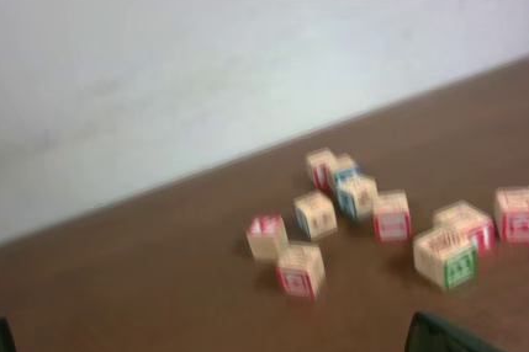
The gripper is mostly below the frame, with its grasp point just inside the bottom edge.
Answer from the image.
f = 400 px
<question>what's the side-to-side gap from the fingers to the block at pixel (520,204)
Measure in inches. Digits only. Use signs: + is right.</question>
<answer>9.7</answer>
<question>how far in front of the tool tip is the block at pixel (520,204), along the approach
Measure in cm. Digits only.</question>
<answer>21.3</answer>
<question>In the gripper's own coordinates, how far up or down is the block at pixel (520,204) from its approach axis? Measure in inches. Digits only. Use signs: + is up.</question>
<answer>-3.0</answer>
